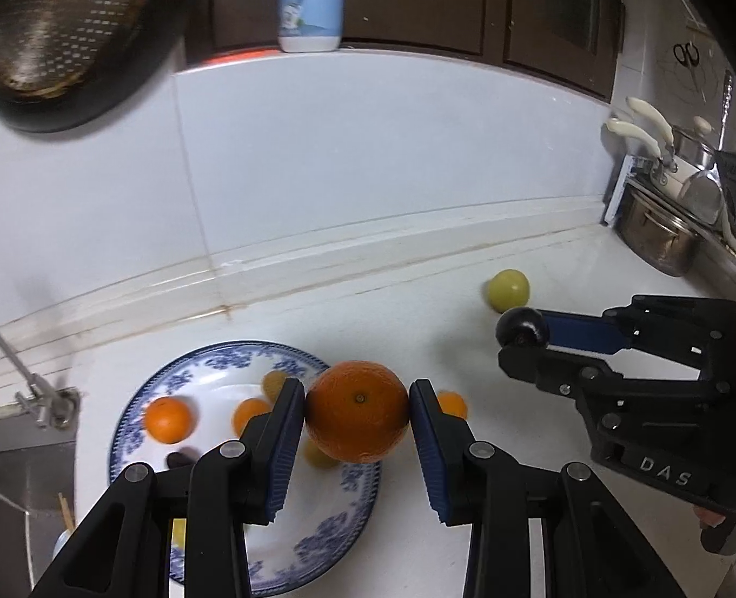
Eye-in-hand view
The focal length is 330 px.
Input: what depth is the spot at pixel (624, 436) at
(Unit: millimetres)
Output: Around 80 millimetres.
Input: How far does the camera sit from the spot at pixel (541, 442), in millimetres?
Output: Around 231 millimetres.
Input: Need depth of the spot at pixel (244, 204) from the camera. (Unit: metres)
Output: Around 0.292 metres.
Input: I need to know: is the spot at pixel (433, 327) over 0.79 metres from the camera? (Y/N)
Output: N.
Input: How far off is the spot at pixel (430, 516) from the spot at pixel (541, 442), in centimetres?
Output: Around 11.2 centimetres.
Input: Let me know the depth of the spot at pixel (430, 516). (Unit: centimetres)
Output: Around 19.1 centimetres.
